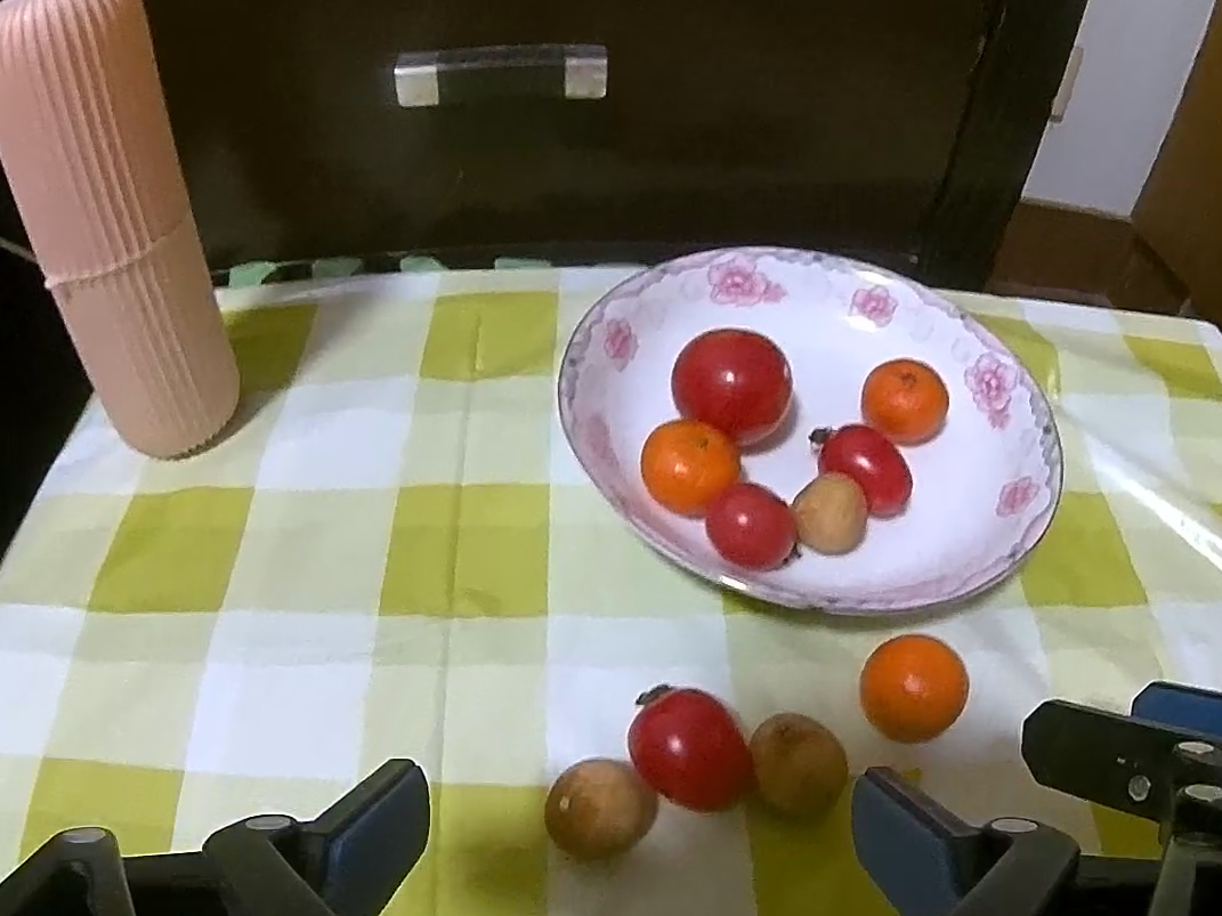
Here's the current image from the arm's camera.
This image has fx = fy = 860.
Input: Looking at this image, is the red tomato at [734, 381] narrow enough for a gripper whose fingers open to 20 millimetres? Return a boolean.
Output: False
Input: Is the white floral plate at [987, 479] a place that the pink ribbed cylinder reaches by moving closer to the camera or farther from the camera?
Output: farther
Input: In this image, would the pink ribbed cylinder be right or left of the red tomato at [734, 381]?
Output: left
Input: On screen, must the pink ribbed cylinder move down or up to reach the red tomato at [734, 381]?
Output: down
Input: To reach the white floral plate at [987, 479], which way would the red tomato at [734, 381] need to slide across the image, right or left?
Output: right
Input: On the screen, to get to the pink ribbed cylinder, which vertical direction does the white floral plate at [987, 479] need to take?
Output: up
